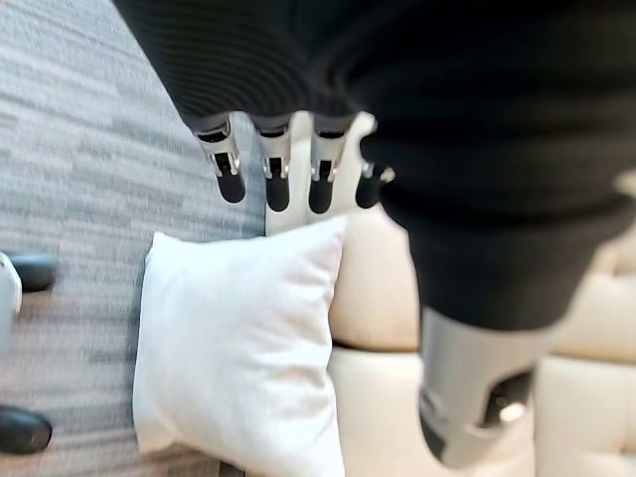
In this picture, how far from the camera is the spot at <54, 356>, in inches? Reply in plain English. The estimated depth of the spot at <54, 356> from the camera is 19.2 in.
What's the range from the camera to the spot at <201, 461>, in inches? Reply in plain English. The spot at <201, 461> sits 23.7 in from the camera.
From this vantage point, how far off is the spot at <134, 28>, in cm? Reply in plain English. The range from the camera to the spot at <134, 28> is 6.4 cm.
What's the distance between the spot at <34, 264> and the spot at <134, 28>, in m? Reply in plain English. In the real scene, the spot at <34, 264> and the spot at <134, 28> are separated by 0.585 m, point to point.
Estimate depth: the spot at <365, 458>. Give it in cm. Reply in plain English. In camera coordinates, the spot at <365, 458> has a depth of 41.1 cm.
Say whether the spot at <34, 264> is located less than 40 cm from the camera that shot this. No.
